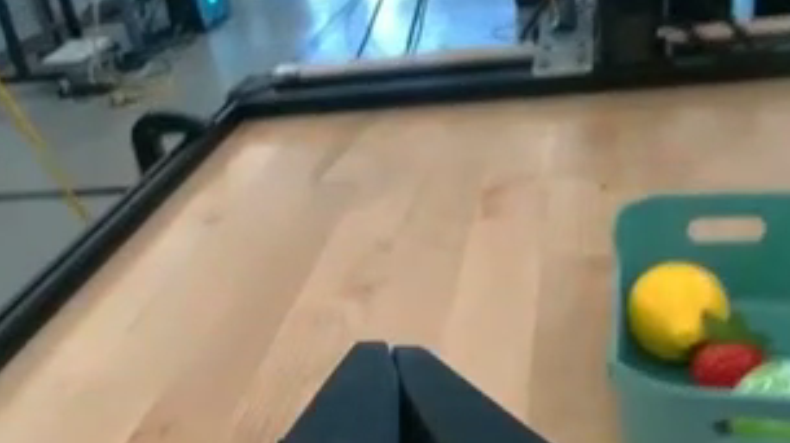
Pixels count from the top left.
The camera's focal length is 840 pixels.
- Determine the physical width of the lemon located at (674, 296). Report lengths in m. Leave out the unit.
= 0.043
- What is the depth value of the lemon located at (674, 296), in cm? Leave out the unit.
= 35.8
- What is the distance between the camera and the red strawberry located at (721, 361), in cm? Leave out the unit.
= 33.2
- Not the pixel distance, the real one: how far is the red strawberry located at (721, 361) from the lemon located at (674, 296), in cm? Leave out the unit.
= 3.7
